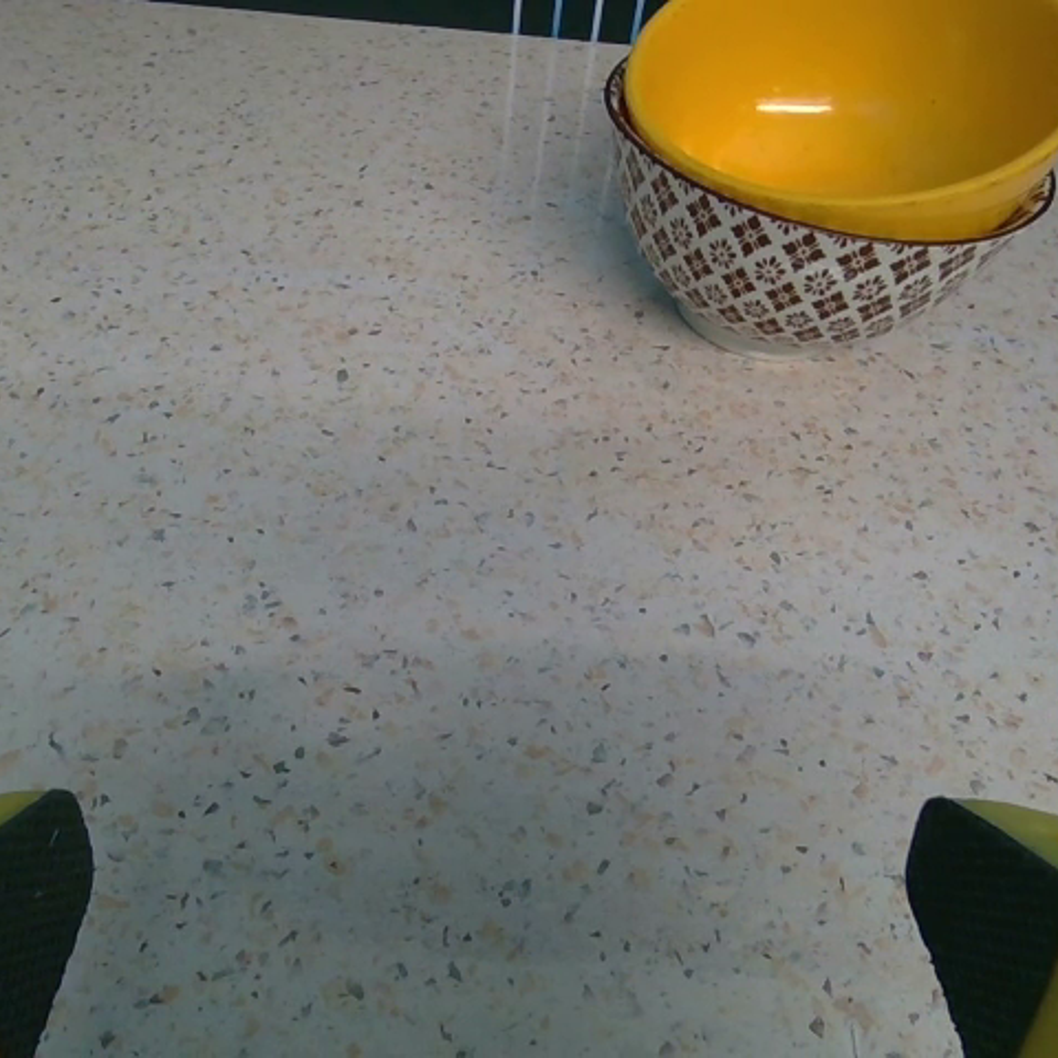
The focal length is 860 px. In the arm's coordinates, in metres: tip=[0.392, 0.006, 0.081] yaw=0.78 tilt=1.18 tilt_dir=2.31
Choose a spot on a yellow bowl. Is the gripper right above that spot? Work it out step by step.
Yellow bowl: at (887, 120)
Where the gripper would land: (465, 995)
Gap right in the picture ≈ 0.115 m
Gap up in the picture ≈ 0.219 m
Picture right, in the arm's axes = (cos(yaw), sin(yaw)) = (cos(0.78), sin(0.78)) = (0.711, 0.703)
Picture up, in the arm's axes = (-sin(yaw), cos(yaw)) = (-0.703, 0.711)
Move = gap right × picture right + gap up × picture up = 0.115 × (0.711, 0.703) + 0.219 × (-0.703, 0.711) = (-0.072, 0.237) m
New position = tip + move = (0.392, 0.006) + (-0.072, 0.237) = (0.320, 0.243) m
Length of the move = √((-0.072)² + 0.237²) = 0.248 m
Lined up (within 0.02 m)? 0.248 ≥ 0.02, so no
